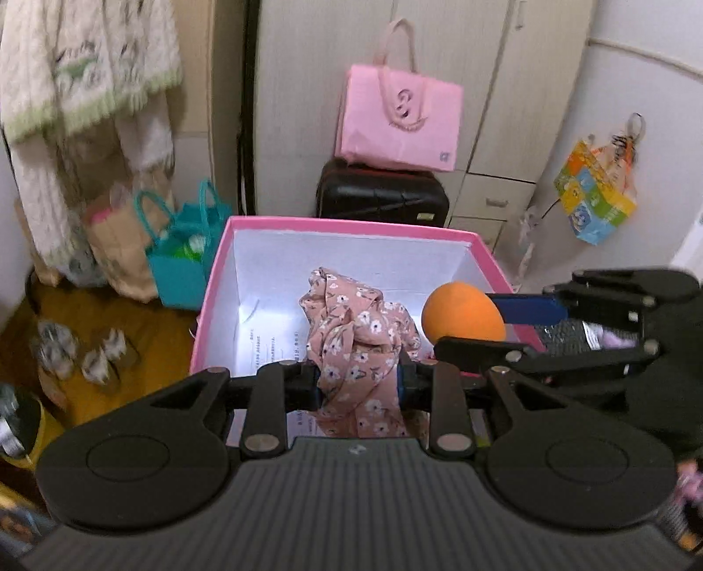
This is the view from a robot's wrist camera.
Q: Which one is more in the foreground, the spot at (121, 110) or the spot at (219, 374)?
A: The spot at (219, 374)
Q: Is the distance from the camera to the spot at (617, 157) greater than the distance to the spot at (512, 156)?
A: No
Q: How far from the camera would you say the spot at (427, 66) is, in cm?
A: 78.8 centimetres
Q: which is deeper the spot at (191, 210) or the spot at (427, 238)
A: The spot at (191, 210)
